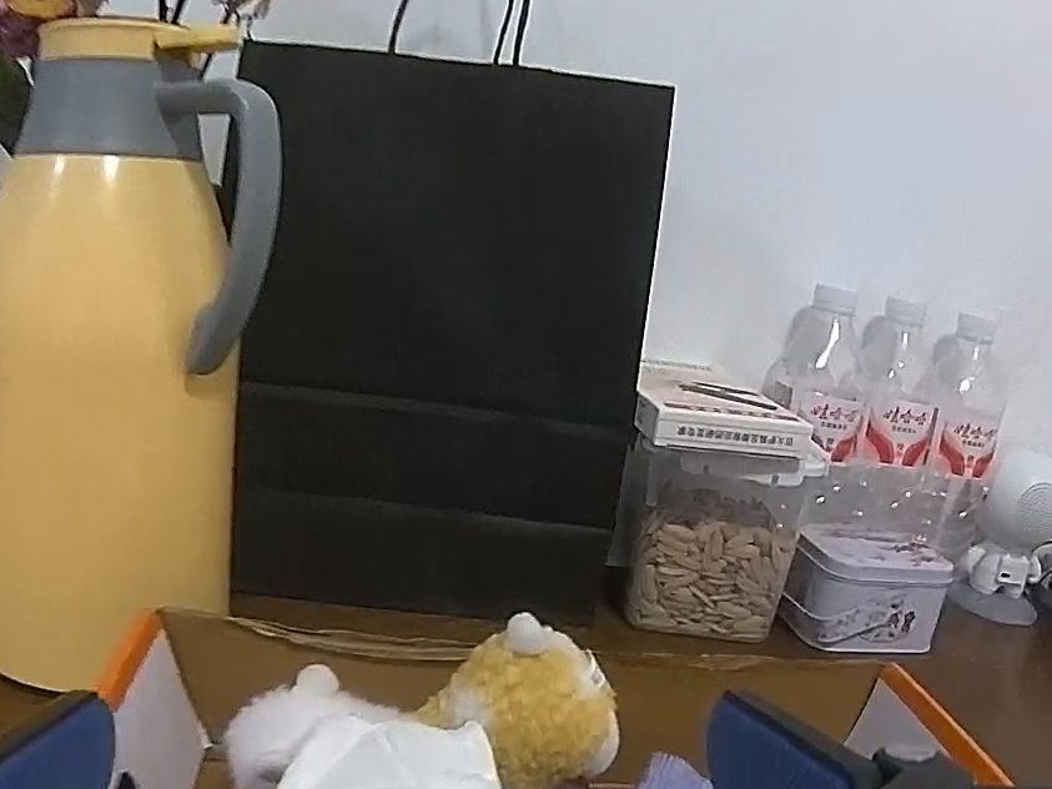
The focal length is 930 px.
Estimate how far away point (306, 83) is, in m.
0.500
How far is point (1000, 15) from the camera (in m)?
0.563
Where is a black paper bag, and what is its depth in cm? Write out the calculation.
Position in the image: (442, 341)
Edges: (403, 608), (458, 61)
Size in pixels = sqrt((458 - 403)^2 + (608 - 61)^2) = 550 px
Real size: about 32.4 cm
Depth = focal length * real size / size in pixels = 930 * 32.4 / 550 = 54.8 cm
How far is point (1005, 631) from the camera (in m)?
0.603
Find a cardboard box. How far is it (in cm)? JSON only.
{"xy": [185, 673], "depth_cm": 37.2}
